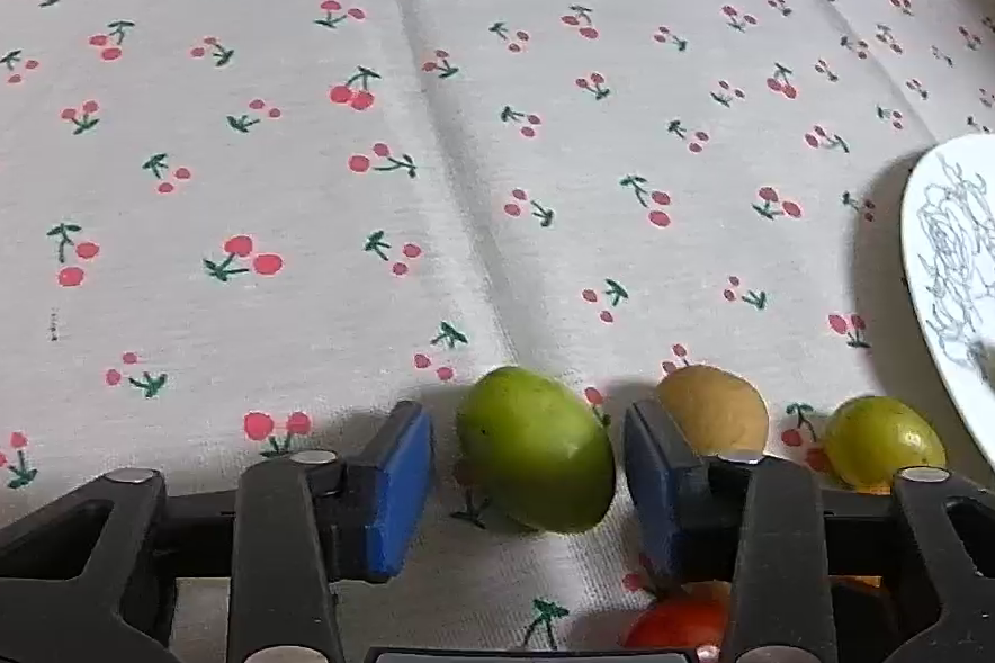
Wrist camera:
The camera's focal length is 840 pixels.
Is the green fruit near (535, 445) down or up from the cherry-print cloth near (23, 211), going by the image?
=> Down.
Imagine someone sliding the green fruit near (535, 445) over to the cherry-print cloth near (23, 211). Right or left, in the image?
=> Left.
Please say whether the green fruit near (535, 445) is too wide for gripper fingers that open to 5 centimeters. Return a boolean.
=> False
